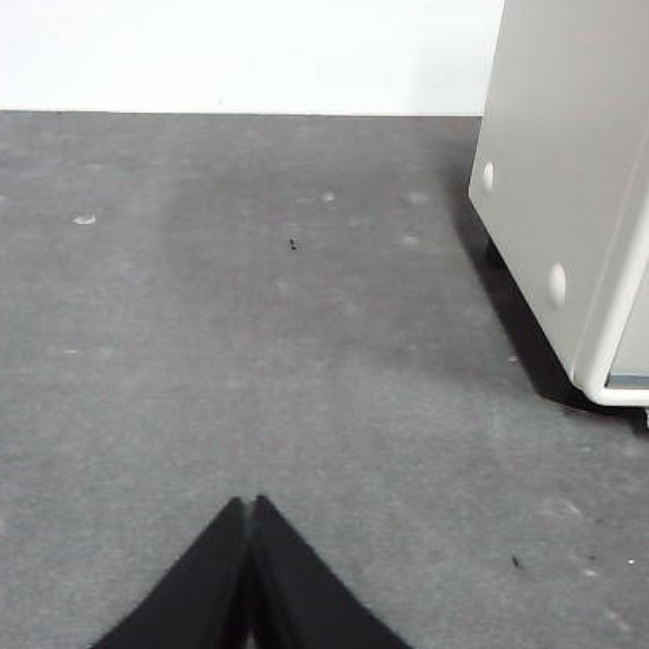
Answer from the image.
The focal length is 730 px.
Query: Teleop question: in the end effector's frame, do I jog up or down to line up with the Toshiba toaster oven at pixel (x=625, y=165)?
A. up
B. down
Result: A
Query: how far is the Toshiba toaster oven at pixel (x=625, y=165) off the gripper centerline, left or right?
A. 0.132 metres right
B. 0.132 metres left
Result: A
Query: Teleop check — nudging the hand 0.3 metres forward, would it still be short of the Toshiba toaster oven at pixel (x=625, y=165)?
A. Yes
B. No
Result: B
